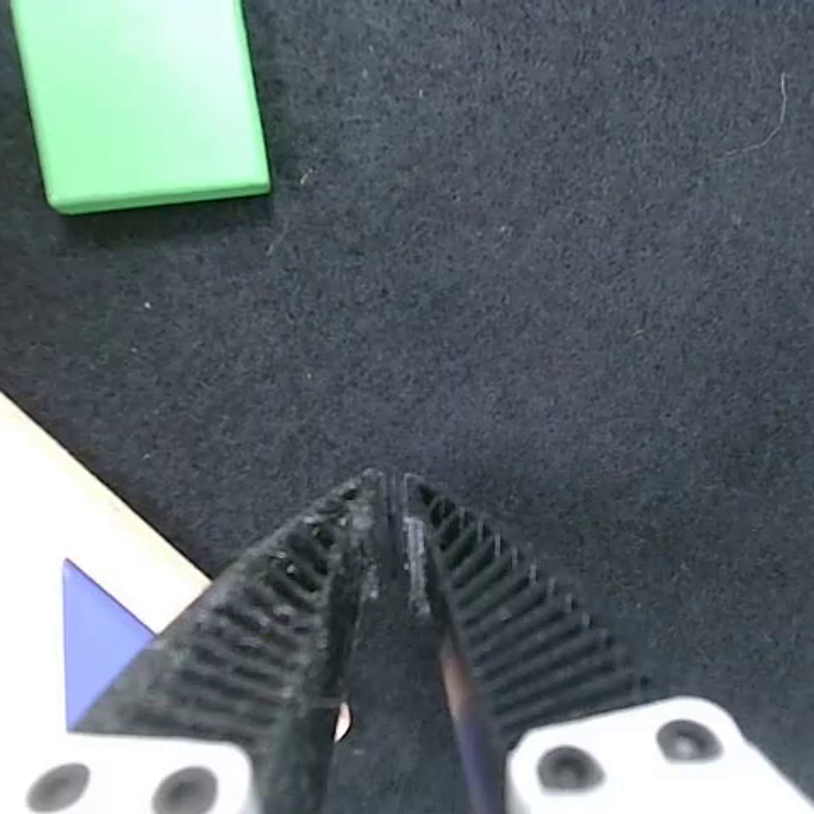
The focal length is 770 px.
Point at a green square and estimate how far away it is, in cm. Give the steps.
Pixel: (143, 102)
Edge pixels: (29, 109), (255, 86)
Apparent size = sqrt((255 - 29)^2 + (109 - 86)^2) = 227 px
Real size: about 3.6 cm
Distance from the camera = focal length * real size / apparent size = 770 * 3.6 / 227 = 12.2 cm
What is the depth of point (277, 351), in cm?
14.4
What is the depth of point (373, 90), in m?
0.146
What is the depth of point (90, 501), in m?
0.133
